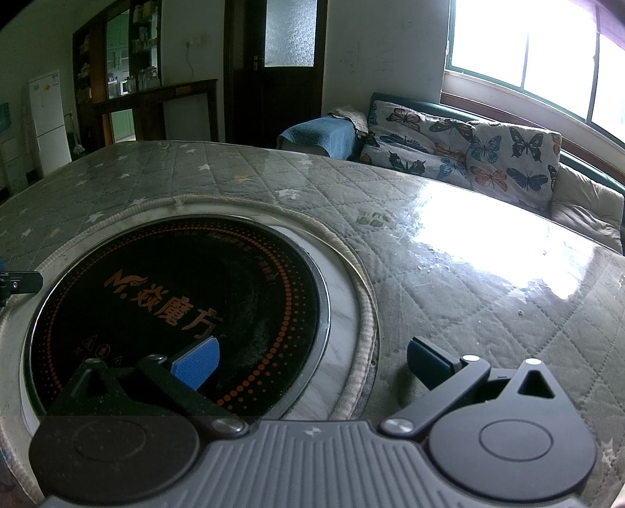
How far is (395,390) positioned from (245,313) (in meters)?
0.103

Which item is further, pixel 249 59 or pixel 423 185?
pixel 249 59

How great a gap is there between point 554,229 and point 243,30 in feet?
8.486

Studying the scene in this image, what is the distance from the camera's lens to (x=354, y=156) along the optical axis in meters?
1.439

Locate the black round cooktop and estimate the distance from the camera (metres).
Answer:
(176, 305), 0.184 metres

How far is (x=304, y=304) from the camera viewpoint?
19.3 centimetres

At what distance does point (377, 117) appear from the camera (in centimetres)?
148.0

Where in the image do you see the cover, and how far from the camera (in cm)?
(469, 297), 19.8 cm

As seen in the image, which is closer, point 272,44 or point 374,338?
point 374,338

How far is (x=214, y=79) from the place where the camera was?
6.300ft

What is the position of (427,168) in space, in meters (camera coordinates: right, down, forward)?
(0.578, -0.514, 1.327)

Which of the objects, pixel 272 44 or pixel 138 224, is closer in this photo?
pixel 138 224

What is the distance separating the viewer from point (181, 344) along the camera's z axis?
0.159 m

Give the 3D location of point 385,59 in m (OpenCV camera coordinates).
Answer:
(0.465, -1.343, 1.449)

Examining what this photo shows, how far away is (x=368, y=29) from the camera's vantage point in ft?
4.465

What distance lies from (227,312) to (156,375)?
10.5 cm

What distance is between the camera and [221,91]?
2.008m

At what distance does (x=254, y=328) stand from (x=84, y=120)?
15.714 ft

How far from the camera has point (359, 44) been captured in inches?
56.95
